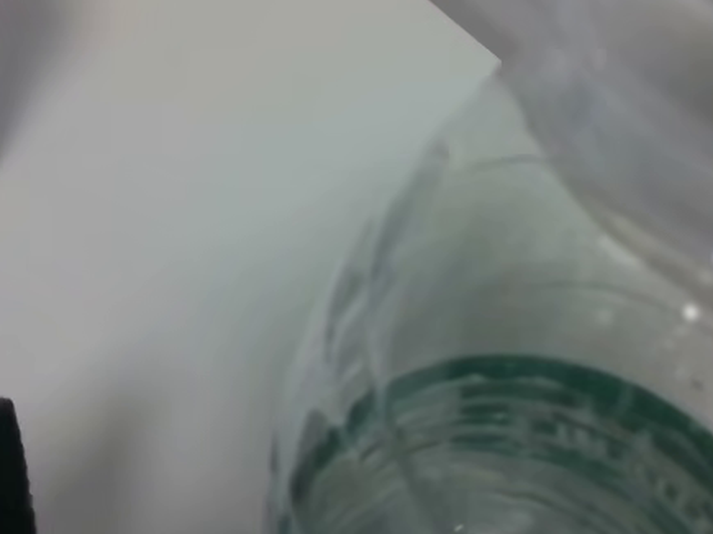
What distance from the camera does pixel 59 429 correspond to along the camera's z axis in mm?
200

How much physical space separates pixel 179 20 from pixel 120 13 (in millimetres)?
17

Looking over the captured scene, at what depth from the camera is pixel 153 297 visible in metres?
0.223

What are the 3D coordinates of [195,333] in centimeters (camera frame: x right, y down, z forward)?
(-3.5, 1.4, 22.0)

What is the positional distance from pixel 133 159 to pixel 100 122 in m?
0.017

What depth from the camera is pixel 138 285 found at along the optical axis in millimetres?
224

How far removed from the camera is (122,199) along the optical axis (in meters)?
0.242

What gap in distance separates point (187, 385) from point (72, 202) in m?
0.058

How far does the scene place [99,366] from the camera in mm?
210

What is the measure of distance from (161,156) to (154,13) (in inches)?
2.44

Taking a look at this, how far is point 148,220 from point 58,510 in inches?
2.90

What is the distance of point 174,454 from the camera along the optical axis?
20.1 centimetres

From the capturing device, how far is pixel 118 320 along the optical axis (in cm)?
21.8

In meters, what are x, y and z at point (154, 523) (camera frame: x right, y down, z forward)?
(-0.037, 0.048, 0.191)

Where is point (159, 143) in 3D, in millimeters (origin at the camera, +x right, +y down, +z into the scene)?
(-50, -32, 256)

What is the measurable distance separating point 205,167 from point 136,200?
2.0 cm

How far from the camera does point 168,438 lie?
0.667ft

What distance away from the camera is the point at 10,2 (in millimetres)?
288
